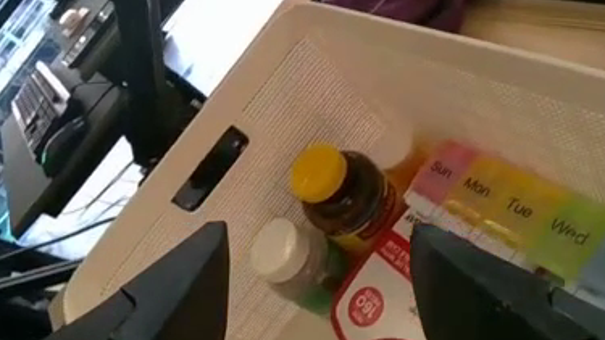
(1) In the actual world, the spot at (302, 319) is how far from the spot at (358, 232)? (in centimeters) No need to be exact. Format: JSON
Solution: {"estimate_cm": 12}
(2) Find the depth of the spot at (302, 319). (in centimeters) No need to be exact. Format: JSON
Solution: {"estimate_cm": 50}
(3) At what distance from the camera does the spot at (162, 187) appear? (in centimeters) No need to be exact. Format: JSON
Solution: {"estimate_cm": 42}
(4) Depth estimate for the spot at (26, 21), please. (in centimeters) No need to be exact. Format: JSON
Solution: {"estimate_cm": 341}
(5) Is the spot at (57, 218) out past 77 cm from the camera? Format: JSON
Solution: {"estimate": true}
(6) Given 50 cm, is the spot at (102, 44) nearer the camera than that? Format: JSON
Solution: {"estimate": false}
